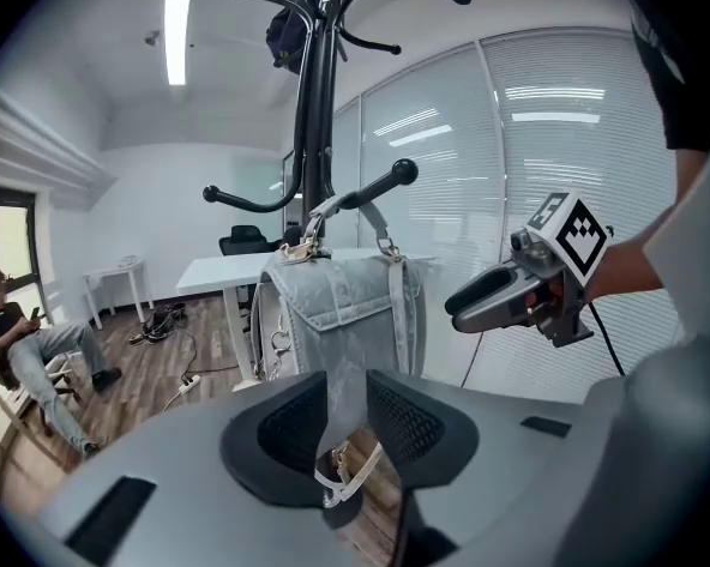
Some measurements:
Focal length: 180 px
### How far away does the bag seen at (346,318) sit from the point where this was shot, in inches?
I'd say 5.5 in.

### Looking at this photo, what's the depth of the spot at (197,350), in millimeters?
1376 mm from the camera.

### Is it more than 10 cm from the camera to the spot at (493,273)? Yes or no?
yes

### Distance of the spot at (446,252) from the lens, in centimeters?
It's about 107.5 cm away.

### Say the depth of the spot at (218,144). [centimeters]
It's 210.9 cm away.

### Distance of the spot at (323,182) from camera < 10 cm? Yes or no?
no

